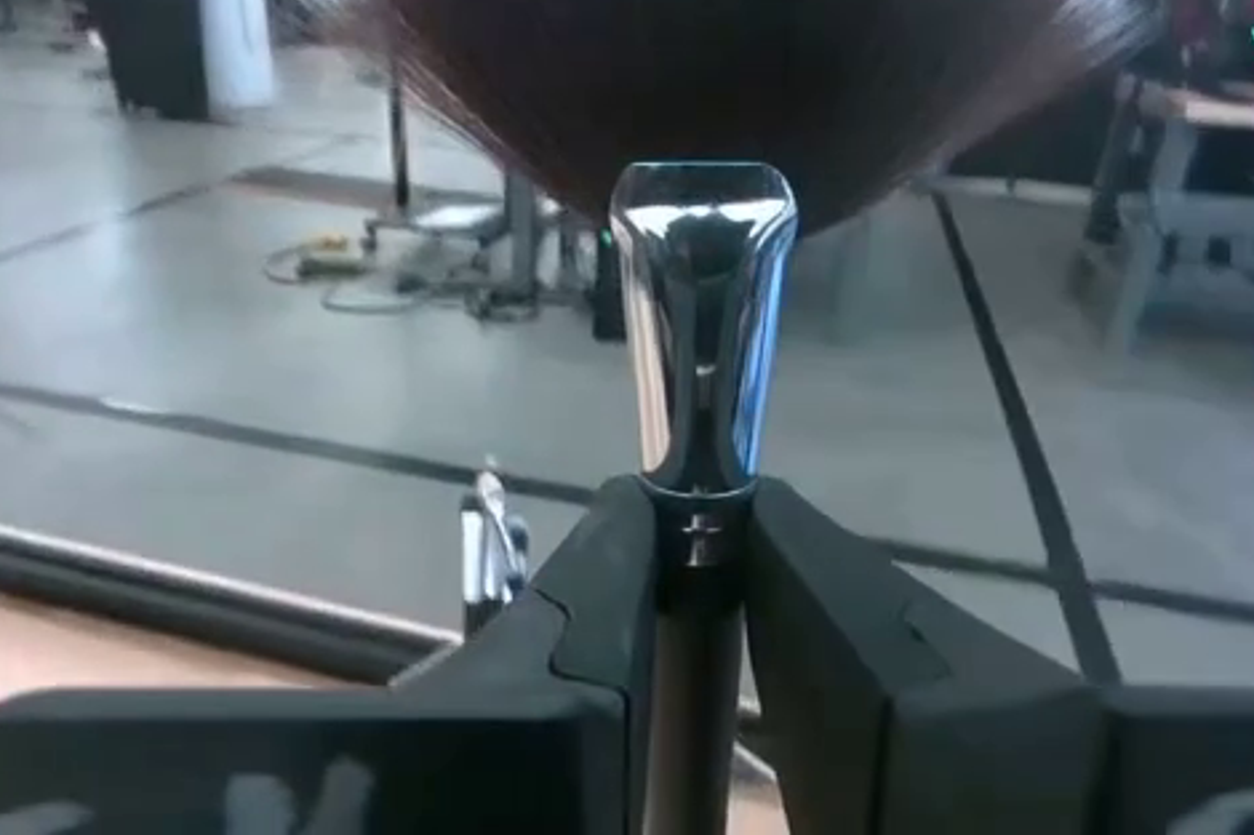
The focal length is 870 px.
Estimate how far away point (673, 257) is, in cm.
8.7
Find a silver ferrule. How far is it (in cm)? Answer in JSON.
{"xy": [703, 212], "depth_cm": 8.7}
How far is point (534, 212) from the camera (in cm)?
314.8
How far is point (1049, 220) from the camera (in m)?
4.44
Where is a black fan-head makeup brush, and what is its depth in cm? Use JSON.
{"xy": [713, 46], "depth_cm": 9.1}
